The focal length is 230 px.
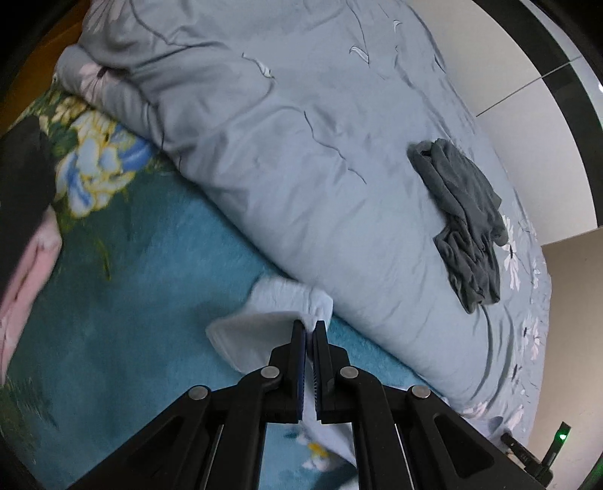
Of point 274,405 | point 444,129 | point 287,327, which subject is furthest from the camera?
point 444,129

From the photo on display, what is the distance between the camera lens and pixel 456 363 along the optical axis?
26.4 centimetres

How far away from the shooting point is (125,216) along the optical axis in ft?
0.617

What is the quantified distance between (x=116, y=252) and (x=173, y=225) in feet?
0.231

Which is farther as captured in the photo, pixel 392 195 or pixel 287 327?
pixel 392 195

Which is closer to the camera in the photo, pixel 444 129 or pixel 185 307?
pixel 185 307

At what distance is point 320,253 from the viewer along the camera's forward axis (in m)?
0.211

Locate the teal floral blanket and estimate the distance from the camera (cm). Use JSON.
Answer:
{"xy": [124, 302], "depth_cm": 17.7}

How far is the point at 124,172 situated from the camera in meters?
0.191

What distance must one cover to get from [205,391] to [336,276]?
0.170 m

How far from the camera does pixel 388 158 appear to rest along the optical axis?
280mm

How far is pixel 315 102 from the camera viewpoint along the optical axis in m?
0.254

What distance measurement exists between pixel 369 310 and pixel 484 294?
0.701 feet

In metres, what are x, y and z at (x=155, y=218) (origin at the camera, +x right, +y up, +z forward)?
(-0.152, 0.047, 0.200)

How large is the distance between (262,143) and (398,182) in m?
0.183

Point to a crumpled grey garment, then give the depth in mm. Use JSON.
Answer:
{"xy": [464, 222], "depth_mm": 295}

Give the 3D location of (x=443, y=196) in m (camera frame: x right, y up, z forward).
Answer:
(0.214, 0.104, 0.302)

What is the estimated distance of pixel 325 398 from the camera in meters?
0.069

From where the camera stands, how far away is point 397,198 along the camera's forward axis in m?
0.259
